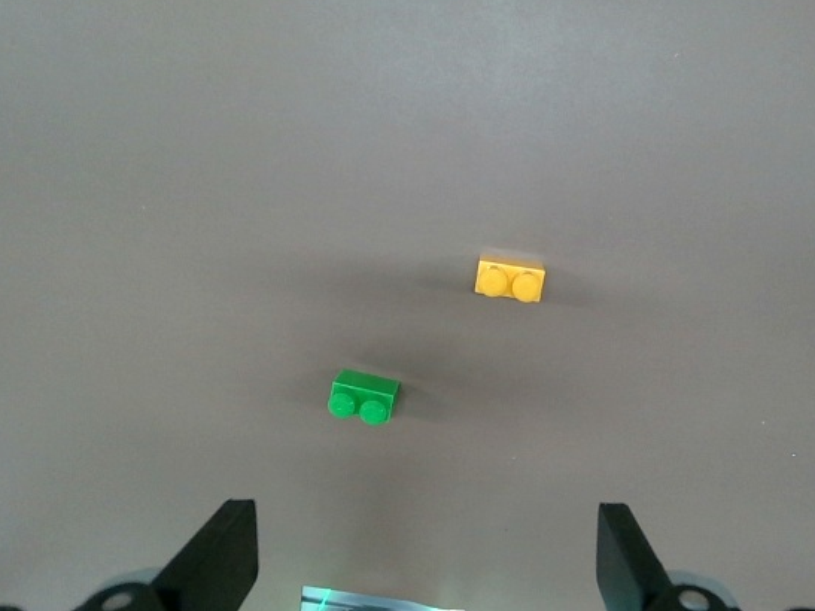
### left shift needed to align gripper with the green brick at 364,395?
yes

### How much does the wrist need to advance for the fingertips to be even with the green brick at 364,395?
Around 0.416 meters forward.

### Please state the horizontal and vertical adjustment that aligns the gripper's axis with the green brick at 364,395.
Move the gripper 0.094 meters left and 0.074 meters down.

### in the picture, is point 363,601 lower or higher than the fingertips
Point 363,601 is lower in the picture.

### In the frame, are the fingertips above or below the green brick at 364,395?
The fingertips appear below the green brick at 364,395 in the frame.

